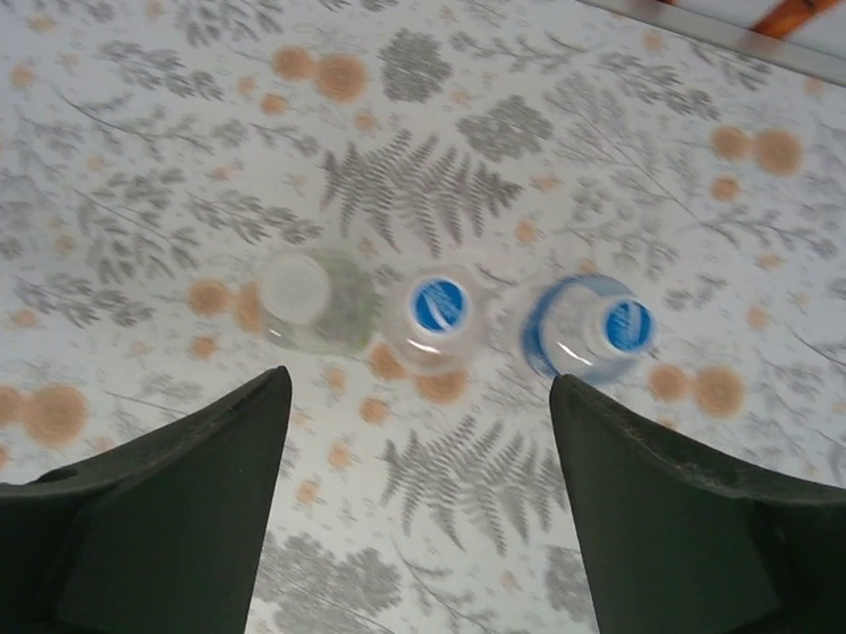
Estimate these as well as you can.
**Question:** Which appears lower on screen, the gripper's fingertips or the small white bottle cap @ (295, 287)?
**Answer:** the gripper's fingertips

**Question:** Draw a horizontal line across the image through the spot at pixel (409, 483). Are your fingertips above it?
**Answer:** yes

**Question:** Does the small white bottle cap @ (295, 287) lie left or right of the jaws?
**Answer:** left

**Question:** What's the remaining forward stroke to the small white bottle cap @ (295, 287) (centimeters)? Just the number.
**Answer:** 8.7

